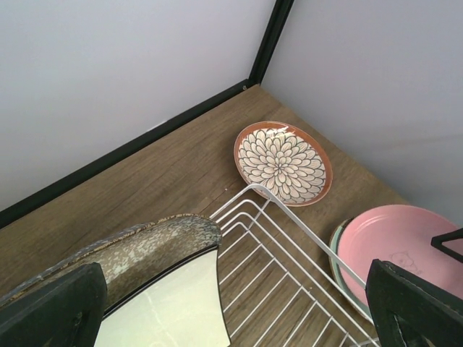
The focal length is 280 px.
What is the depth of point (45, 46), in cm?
31.6
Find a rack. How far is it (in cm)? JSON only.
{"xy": [247, 222], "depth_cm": 50.9}
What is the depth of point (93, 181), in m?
0.48
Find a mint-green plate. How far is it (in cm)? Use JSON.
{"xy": [335, 238], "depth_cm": 51.2}
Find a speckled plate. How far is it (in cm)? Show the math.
Pixel: (277, 157)
Edge pixels: (238, 136), (329, 187)
Apparent span = √((329 − 238)² + (187 − 136)²) = 104 px
Real span ≈ 20.8 cm
Distance = focal length × real span ÷ apparent span = 280 × 20.8 ÷ 104 = 56.0 cm
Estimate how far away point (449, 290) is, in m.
0.47
